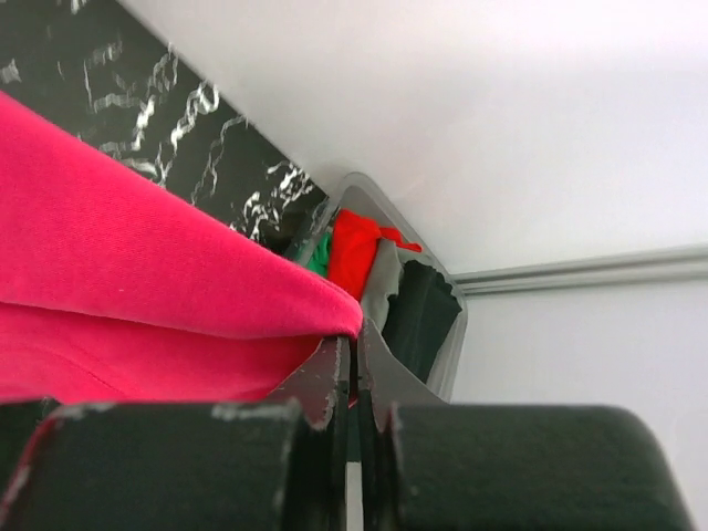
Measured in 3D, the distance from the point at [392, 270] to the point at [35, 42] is 37.6 cm.
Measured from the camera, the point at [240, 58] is 43.4 cm away.
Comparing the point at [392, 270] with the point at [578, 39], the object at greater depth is the point at [392, 270].
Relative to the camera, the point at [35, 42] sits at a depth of 35.8 cm.
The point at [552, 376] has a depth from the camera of 52.0 cm.
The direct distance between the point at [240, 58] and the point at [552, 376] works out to 50.0 cm.
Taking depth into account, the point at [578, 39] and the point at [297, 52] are 24.1 cm apart.
